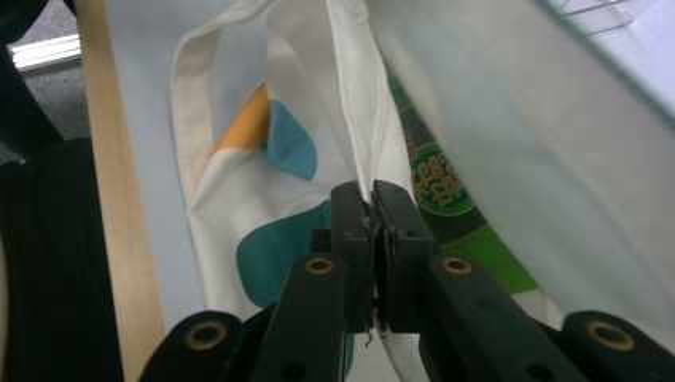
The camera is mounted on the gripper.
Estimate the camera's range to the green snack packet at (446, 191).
About 21.6 centimeters from the camera.
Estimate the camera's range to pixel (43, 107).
About 98.7 centimeters from the camera.
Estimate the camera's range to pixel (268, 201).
About 21.0 centimeters from the camera.
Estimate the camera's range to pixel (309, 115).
About 20.4 centimeters from the camera.
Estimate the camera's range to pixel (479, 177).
About 21.7 centimeters from the camera.
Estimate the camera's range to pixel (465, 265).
About 7.2 centimeters from the camera.
